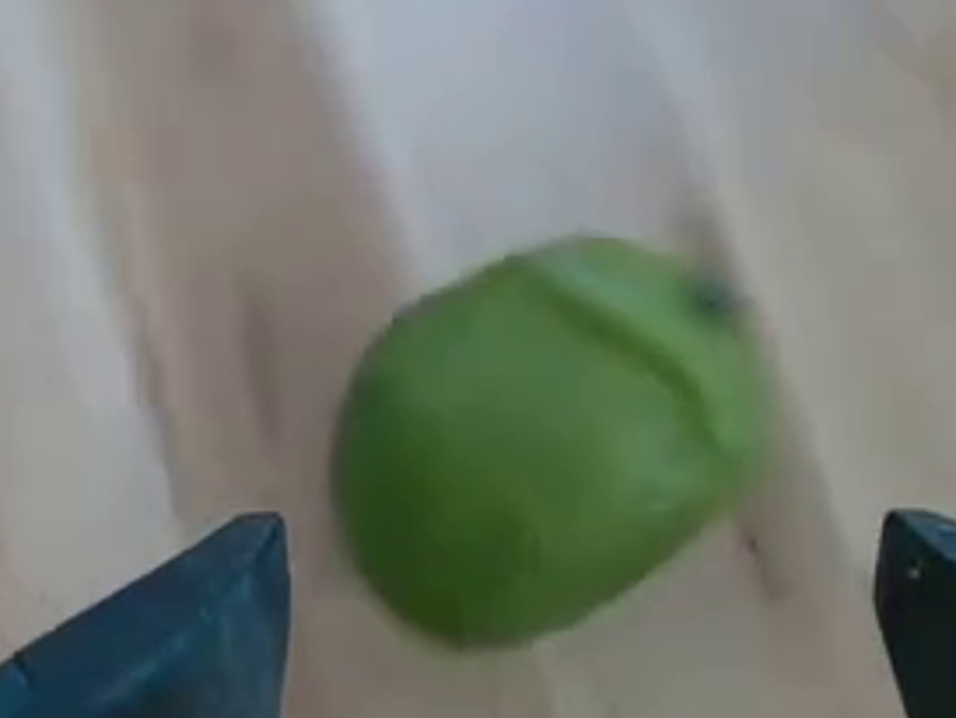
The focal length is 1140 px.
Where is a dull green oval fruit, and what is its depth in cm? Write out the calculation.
Position in the image: (548, 446)
Endpoints: (348, 535), (749, 335)
Apparent size = √((749 - 348)² + (535 - 335)²) = 448 px
Physical size ≈ 5.3 cm
Distance = focal length × physical size / apparent size = 1140 × 5.3 / 448 = 13.5 cm
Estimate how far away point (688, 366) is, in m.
0.127
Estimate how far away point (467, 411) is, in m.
0.127
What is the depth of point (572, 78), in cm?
16.3
